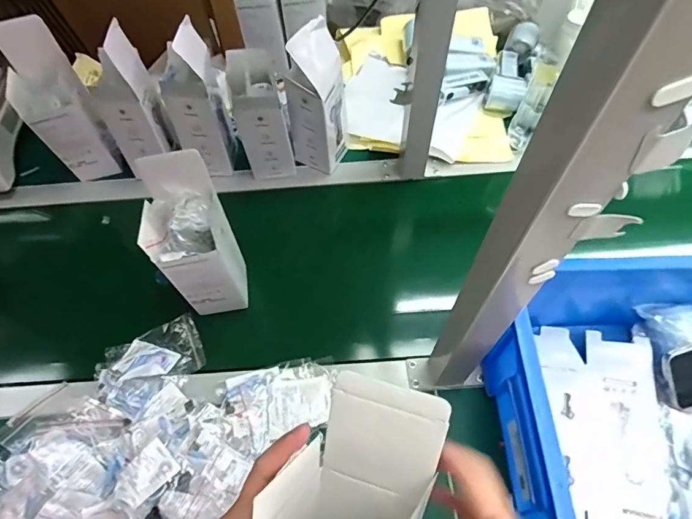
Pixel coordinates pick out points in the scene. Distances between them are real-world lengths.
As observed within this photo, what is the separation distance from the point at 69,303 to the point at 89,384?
0.228 m

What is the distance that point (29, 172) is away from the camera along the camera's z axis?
30.61 inches

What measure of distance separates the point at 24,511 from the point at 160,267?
1.004 ft

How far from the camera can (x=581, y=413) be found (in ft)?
1.744

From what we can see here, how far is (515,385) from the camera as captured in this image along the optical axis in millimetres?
448

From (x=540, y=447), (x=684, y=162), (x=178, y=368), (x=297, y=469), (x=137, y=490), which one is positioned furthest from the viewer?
(x=684, y=162)

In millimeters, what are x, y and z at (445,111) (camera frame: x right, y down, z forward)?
(175, -263, 801)

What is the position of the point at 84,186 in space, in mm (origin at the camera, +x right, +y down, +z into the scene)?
(-447, -125, 747)

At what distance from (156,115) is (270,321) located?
0.360m

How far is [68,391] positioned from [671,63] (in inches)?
26.39

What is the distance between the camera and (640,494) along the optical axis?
1.565ft

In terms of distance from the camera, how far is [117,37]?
1.878ft

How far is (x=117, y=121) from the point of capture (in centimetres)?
64.7

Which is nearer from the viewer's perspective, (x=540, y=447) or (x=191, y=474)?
(x=540, y=447)

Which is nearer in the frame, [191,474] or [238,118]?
[191,474]

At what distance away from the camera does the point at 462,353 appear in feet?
1.471

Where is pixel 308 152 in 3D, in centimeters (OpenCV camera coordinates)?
(-6.2, -17.4, 72.3)

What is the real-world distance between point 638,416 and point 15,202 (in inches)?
37.54

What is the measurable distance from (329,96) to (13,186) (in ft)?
1.841

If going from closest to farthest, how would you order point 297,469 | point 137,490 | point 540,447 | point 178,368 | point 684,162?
point 297,469, point 540,447, point 137,490, point 178,368, point 684,162

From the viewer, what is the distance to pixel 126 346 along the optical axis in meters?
0.605

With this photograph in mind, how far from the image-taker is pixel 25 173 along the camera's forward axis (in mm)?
775

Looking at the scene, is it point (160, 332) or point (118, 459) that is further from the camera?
point (160, 332)
